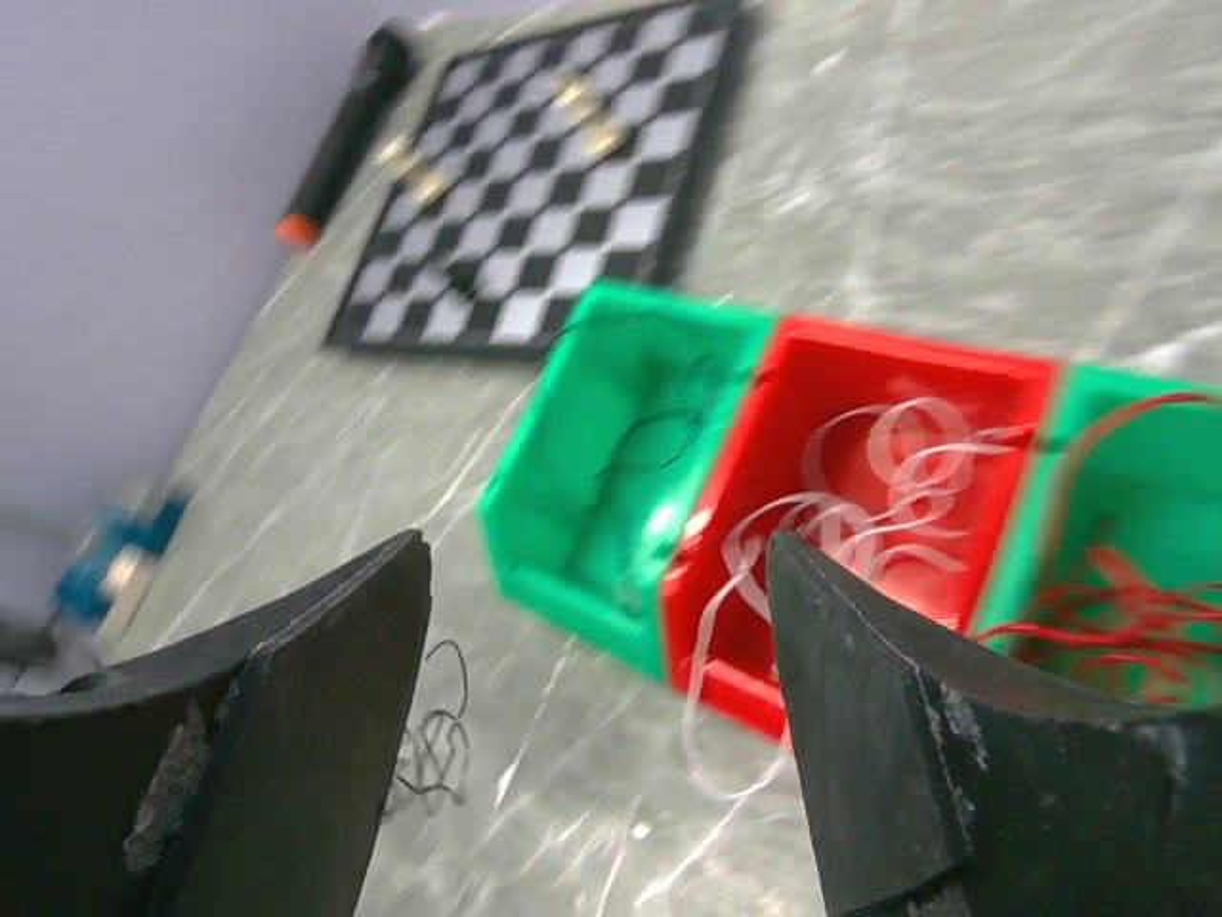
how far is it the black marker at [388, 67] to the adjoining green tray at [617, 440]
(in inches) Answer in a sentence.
I'd say 21.0 inches.
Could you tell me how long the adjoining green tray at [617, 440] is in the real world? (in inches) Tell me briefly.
Best guess, 7.2 inches.
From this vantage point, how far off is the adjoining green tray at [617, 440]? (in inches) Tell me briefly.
18.0 inches from the camera.
